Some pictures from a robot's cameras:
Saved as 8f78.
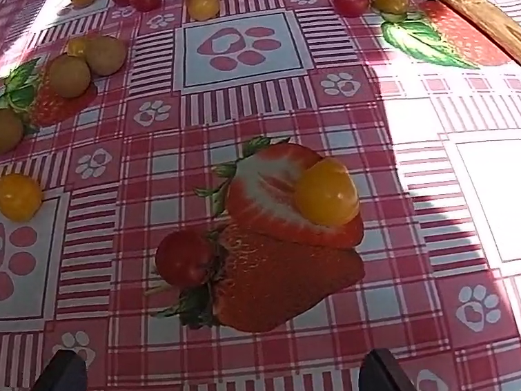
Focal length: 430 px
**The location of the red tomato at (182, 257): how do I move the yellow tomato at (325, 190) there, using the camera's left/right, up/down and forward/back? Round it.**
left: 5 centimetres; down: 2 centimetres; forward: 0 centimetres

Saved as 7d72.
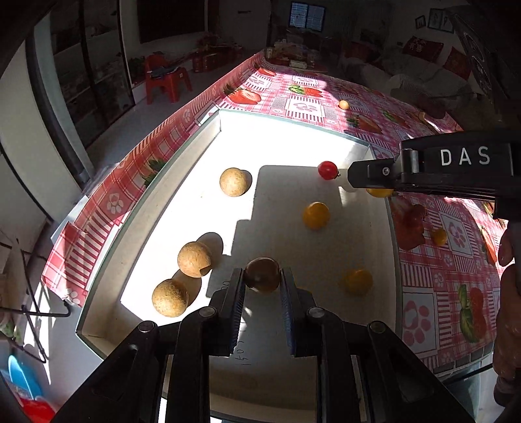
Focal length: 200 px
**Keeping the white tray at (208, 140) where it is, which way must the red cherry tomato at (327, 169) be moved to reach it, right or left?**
left

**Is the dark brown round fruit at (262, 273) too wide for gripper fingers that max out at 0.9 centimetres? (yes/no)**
yes

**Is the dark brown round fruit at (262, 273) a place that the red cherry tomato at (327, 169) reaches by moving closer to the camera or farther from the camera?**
closer

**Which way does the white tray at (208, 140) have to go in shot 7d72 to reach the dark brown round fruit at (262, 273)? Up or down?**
down

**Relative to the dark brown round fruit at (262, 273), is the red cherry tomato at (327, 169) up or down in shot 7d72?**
up

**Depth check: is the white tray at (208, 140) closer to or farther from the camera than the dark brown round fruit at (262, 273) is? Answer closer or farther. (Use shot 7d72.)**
farther

